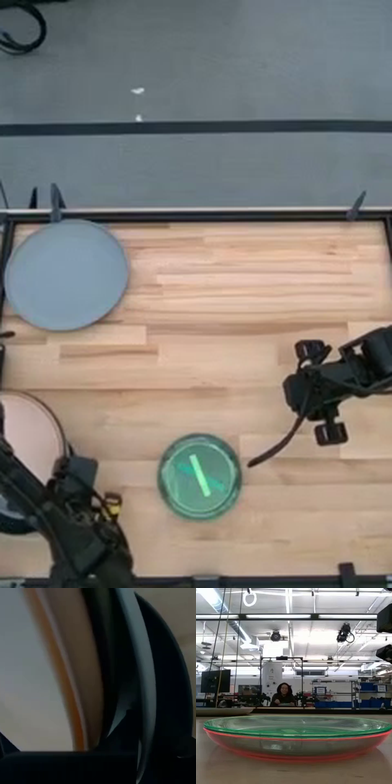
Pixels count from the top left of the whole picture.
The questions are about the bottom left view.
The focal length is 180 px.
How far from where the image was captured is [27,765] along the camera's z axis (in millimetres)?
36

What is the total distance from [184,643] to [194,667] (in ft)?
0.061

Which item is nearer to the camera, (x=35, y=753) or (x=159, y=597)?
(x=35, y=753)

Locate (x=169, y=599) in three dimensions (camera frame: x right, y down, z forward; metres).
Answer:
(0.054, -0.065, 0.125)

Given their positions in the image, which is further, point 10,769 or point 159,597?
point 159,597

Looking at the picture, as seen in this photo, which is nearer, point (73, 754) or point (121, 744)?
point (73, 754)

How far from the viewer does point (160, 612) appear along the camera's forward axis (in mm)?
130

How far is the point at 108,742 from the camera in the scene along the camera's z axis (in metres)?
0.064

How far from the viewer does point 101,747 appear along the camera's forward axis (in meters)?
0.061

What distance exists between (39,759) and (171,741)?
4.6 cm

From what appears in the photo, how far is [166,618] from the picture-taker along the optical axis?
12.8cm

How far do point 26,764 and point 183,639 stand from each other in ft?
0.402

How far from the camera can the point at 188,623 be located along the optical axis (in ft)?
0.385

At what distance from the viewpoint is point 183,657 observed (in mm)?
120

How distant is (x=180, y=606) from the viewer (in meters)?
0.120

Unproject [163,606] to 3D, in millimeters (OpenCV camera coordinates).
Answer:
(50, -61, 129)
